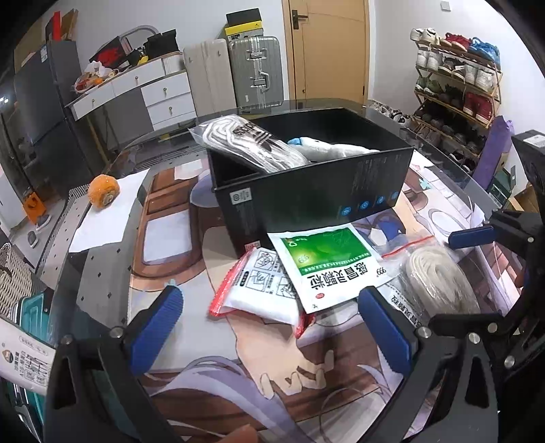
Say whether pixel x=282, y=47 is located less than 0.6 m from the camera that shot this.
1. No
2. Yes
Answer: 1
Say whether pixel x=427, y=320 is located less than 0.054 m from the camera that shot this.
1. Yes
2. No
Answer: 2
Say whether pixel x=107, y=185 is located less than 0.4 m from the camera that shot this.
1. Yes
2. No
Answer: 1
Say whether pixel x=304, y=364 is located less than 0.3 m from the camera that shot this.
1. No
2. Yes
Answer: 2
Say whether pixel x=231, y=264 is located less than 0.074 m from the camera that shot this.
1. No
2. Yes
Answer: 1
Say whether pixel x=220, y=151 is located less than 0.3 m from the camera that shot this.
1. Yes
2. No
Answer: 1
